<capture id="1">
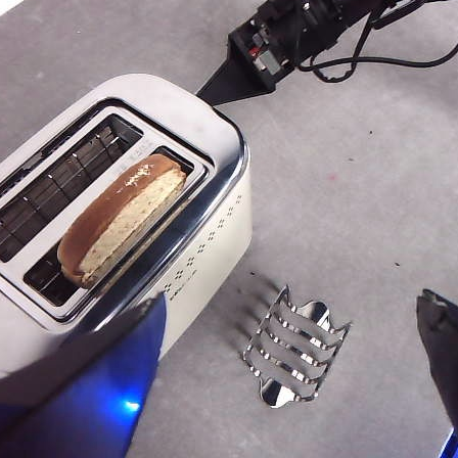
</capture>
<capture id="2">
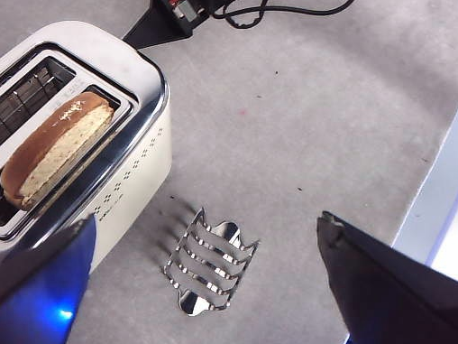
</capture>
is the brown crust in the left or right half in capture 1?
Left.
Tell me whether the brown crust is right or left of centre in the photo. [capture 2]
Left.
